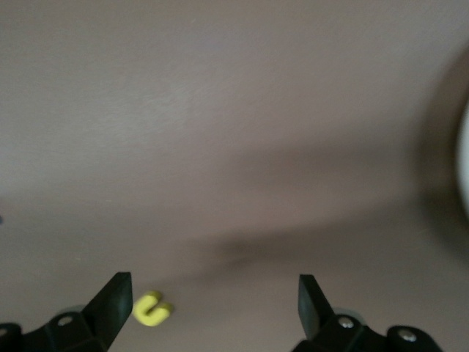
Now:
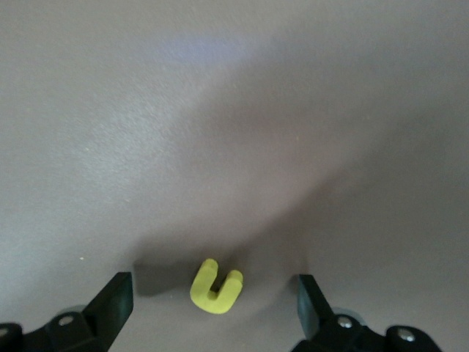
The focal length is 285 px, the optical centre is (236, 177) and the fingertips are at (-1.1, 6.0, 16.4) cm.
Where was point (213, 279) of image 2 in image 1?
[150, 304]
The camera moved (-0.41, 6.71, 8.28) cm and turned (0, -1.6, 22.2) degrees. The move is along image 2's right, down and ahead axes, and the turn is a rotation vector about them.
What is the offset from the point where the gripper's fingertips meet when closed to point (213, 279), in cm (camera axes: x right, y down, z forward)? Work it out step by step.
Same point in image 1: (150, 304)
Lens distortion: small
With the camera's turn undone = (150, 304) rotated by (0, 1.6, -22.2) degrees = (212, 325)
Parallax in y = 325 - 279 = 46 px
Pixels from centre = 325 - 177 = 148 px
Depth = (focal length * move down - pixels from centre * move ahead) / parallax = (285 * 6.71 - 148 * 8.28) / 46 = (1912.35 - 1225.44) / 46 = 686.91 / 46 = 14.9 cm
Right of the camera = (x - centre x) * depth / focal length = (213 - 236) * 14.9 / 285 = -1.2 cm
Down from the camera = (y - centre y) * depth / focal length = (279 - 177) * 14.9 / 285 = 5.3 cm
From the fingertips = (right, down, depth) - fingertips = (-1.2, 5.3, 14.9) - (-1.1, 6.0, 16.4) = (-0.1, -0.7, -1.5) cm
Between the fingers? yes
